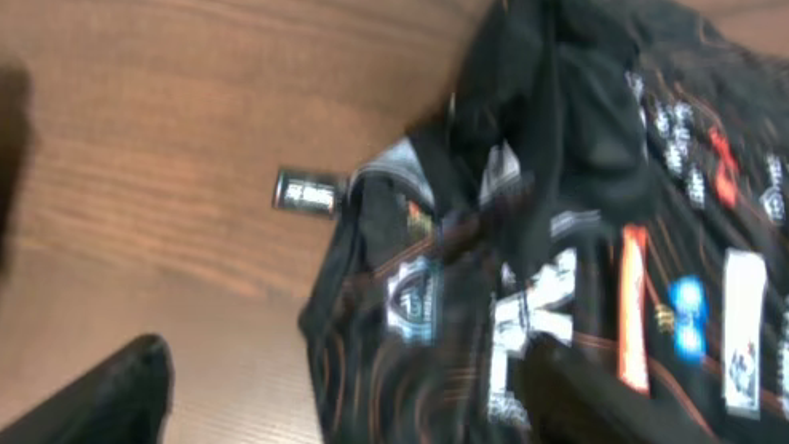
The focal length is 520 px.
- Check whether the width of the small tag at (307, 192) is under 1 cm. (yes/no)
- no
